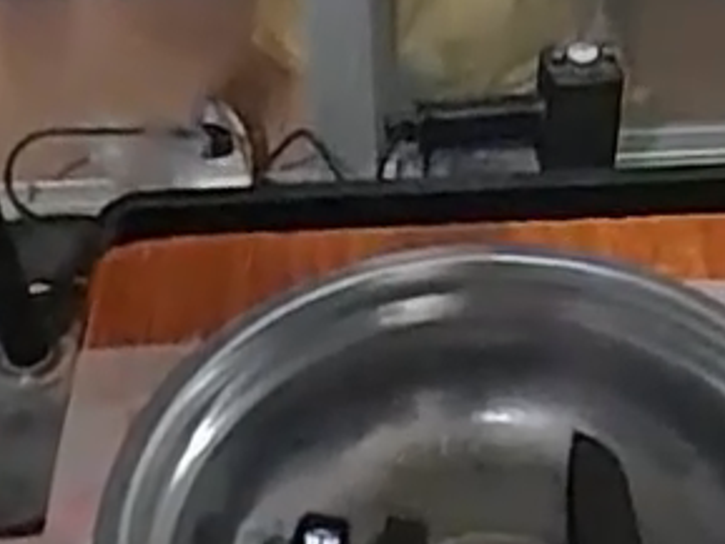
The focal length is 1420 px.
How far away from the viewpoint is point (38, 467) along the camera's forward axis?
4.019 feet

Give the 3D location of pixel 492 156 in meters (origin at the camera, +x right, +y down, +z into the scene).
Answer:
(0.112, -0.099, 1.205)

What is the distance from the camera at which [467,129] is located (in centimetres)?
120.0

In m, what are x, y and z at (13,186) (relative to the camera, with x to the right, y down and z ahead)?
(-0.332, -0.083, 1.405)

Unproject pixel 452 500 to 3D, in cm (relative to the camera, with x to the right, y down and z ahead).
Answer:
(2.8, 7.0, 43.9)

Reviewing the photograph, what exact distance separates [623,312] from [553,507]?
6.4 centimetres

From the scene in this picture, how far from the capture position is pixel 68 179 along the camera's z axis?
139.3 centimetres

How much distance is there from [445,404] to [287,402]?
0.160ft

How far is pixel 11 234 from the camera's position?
1.274m

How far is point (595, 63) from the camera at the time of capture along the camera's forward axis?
1.165 m

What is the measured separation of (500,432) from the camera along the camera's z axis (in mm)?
444

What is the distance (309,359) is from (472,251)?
61mm

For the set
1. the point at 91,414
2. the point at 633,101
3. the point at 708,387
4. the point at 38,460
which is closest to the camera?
the point at 708,387

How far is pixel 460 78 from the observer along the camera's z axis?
4.434ft

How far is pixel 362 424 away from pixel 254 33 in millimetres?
1204

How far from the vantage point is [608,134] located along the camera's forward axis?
118.5cm

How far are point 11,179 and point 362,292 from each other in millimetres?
1020

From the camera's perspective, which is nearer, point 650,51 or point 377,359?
point 377,359

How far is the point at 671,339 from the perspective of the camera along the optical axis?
0.424 metres

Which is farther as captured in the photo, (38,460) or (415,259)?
(38,460)

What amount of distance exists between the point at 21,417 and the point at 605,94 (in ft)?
1.835

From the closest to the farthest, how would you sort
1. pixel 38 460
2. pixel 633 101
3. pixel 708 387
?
pixel 708 387, pixel 38 460, pixel 633 101

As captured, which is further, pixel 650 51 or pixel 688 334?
pixel 650 51
